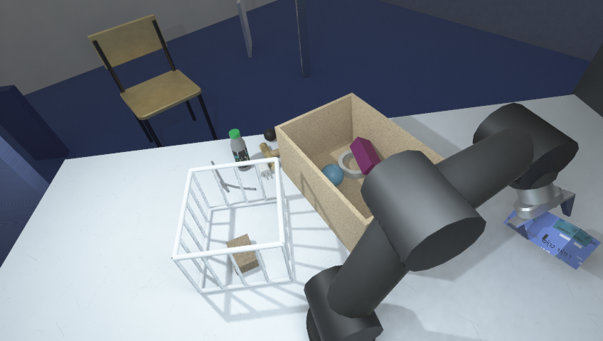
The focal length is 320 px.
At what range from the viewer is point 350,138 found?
1.038 meters

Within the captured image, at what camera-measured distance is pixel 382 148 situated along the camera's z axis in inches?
35.54

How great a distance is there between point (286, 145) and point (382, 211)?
1.539ft

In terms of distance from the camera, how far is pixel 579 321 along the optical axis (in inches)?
24.68

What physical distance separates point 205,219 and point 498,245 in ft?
2.382

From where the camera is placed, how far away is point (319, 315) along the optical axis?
551mm

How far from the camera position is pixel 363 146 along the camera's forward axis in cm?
89.2

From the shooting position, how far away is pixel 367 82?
2.836m

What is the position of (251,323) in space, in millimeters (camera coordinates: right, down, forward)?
(-107, 326, 677)

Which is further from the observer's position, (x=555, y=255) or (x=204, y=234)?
(x=204, y=234)

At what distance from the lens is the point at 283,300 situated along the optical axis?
0.705 metres

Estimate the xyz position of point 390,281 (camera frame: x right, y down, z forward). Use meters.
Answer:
(0.127, 0.159, 0.453)

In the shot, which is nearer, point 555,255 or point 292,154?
point 555,255

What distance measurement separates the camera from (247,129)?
252.4 cm

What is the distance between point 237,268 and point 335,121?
51.6cm

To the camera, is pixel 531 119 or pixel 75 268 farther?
pixel 75 268

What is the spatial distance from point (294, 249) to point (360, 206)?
0.213 metres
